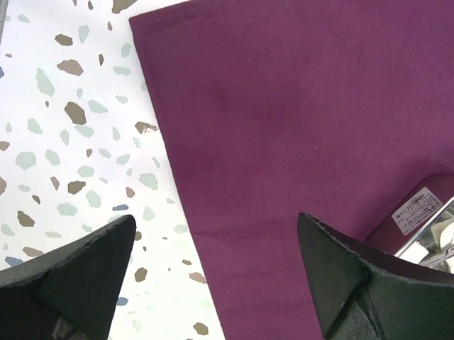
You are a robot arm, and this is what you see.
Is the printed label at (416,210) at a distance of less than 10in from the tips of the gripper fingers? Yes.
